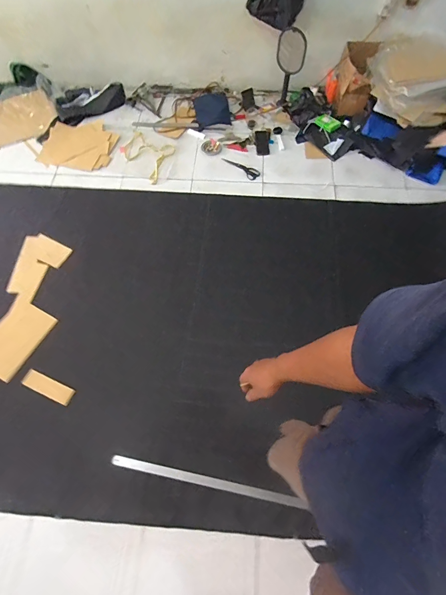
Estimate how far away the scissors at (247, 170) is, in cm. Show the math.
Opposite edges: (222, 158), (255, 180)
True span across the view ≈ 22.8 cm
Span in the image = √((255 − 222)² + (180 − 158)²) = 40 px
Focal length ≈ 310 px
Depth = focal length × true span ÷ span in the image = 310 × 22.8 ÷ 40 = 176.7 cm
